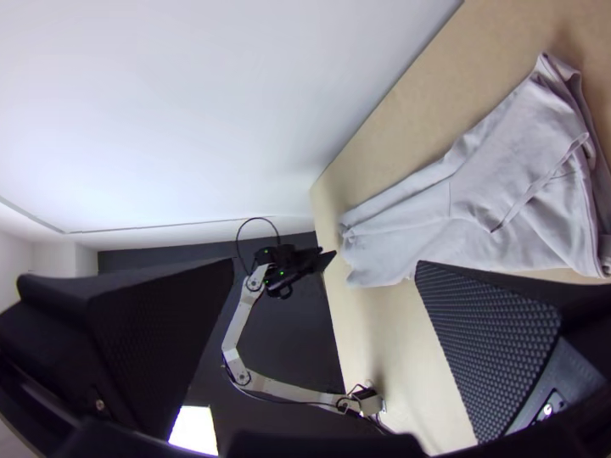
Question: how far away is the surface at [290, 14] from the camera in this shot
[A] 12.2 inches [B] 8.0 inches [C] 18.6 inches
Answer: A

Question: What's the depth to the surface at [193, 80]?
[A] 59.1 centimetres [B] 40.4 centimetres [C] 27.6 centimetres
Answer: B

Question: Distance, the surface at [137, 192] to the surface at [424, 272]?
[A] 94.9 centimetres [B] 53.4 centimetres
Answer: A

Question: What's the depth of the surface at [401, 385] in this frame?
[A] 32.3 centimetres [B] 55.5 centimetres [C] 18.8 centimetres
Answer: B

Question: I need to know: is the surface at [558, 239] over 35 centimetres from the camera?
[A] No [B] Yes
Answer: A

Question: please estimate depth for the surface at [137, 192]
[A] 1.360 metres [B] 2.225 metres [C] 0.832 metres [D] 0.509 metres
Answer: C

